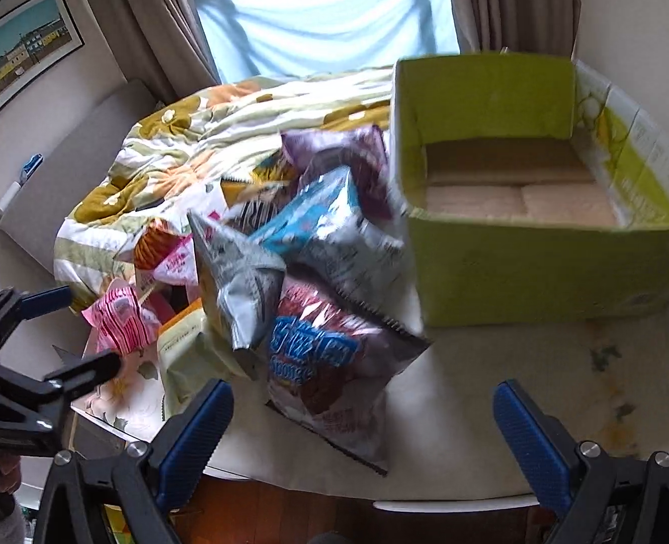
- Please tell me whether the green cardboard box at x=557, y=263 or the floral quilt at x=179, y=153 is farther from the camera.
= floral quilt
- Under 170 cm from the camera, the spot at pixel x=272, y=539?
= yes
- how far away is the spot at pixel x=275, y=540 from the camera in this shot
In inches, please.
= 26.9
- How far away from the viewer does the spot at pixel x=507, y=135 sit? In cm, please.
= 33.2
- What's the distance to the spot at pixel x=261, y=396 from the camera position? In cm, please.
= 24.0
